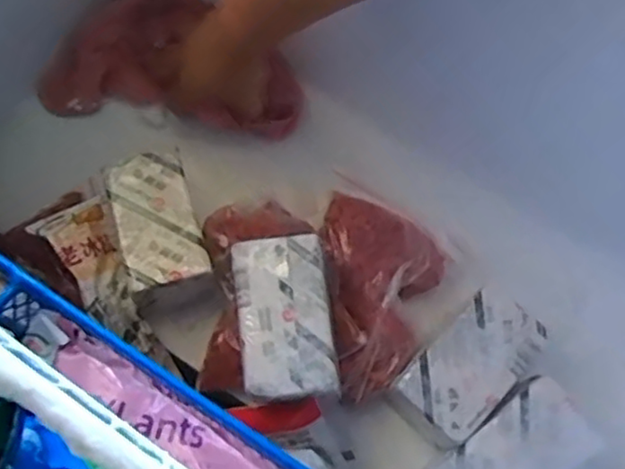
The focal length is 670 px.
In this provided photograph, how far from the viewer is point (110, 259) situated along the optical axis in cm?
54.7

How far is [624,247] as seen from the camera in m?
0.61

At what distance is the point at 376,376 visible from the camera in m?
0.55

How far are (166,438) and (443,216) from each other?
1.200ft

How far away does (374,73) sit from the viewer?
604 millimetres

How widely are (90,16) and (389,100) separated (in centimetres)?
29.2

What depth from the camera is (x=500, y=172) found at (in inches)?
24.90

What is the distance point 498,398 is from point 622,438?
12.6cm

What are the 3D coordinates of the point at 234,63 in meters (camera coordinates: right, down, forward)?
(-0.058, -0.129, 0.500)

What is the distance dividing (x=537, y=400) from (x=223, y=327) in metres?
0.25

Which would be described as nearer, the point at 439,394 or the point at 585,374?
the point at 439,394

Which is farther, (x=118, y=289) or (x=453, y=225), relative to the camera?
(x=453, y=225)

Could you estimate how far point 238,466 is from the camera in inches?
13.44

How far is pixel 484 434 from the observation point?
0.51 m

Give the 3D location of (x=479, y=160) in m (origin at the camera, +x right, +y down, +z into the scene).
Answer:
(0.156, -0.069, 0.631)

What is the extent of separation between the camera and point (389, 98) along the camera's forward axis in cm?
61.1

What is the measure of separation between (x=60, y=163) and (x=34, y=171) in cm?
2.5

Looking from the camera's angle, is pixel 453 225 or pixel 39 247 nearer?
pixel 39 247

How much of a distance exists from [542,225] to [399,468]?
0.26 m

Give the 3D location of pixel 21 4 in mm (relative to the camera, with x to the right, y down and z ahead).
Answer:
(-246, -194, 554)

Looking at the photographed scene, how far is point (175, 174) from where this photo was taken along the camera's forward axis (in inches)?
21.80
